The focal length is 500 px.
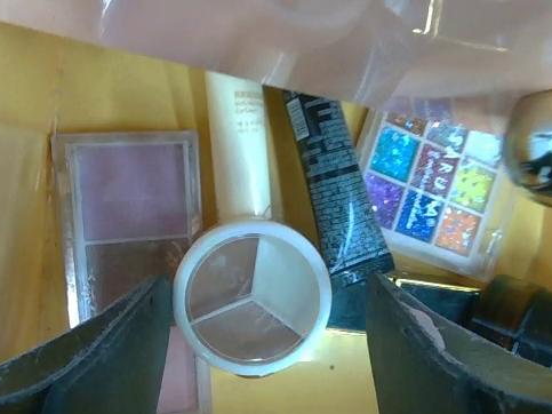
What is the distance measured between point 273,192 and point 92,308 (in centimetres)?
7.3

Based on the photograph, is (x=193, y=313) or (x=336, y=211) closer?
(x=193, y=313)

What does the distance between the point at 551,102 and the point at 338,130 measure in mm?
88

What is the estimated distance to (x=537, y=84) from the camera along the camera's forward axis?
83 mm

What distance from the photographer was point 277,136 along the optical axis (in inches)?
6.92

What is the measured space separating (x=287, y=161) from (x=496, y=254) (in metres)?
0.10

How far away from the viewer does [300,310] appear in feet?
0.46

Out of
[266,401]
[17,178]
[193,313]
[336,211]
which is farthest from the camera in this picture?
[266,401]

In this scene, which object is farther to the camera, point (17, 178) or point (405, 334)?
point (17, 178)

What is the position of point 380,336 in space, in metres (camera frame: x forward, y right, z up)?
(0.125, 0.026, -0.033)

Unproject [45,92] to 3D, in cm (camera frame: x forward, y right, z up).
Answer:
(14.4, -6.7, 3.3)

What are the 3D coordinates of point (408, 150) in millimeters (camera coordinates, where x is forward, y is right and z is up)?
(193, 51, 22)

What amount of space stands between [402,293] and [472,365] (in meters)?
0.04

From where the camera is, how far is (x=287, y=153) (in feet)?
0.58

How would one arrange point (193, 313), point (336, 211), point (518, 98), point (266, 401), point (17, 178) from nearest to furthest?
point (518, 98)
point (17, 178)
point (193, 313)
point (336, 211)
point (266, 401)

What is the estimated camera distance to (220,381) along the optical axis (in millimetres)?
188

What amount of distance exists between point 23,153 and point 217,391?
0.370ft

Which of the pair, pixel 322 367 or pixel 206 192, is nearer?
pixel 206 192

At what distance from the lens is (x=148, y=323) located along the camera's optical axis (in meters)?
0.12

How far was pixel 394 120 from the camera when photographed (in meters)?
0.19

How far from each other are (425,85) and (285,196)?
9.3 cm

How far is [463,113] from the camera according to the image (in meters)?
0.10

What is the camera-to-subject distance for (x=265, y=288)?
144 mm
